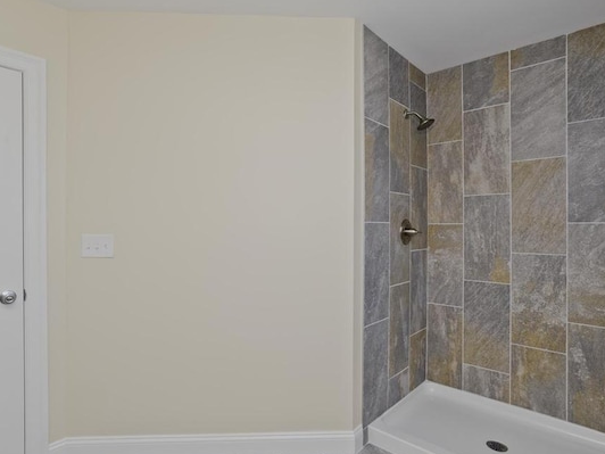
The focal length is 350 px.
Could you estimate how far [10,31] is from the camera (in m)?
1.64

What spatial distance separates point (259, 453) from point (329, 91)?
6.41 ft

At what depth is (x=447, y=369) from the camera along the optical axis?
8.17ft

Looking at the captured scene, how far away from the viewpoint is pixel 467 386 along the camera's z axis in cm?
239

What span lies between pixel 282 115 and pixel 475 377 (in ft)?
6.82

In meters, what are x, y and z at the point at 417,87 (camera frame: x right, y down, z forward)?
(0.80, -0.97, 2.48)

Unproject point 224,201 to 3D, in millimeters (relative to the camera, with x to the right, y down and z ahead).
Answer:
(-411, -131, 1869)

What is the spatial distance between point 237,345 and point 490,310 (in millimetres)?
1622

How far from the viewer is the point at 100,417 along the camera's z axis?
1.82 m

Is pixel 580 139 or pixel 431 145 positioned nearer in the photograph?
pixel 580 139

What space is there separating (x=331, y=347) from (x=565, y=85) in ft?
6.54

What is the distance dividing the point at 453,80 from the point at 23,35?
8.18ft

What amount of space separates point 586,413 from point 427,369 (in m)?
0.90

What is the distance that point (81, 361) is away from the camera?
5.94ft

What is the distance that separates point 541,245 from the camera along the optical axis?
2.12 meters

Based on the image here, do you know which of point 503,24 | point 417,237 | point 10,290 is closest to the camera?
point 10,290

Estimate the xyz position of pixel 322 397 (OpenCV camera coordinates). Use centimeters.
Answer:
(11, 92, 191)

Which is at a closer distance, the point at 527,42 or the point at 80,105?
the point at 80,105

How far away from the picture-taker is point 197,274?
6.11 ft

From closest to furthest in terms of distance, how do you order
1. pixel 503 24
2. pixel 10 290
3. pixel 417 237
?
pixel 10 290 < pixel 503 24 < pixel 417 237

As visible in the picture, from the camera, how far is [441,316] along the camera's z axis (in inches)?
99.0

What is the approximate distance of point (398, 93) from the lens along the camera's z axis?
7.42ft

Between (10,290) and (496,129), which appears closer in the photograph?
(10,290)
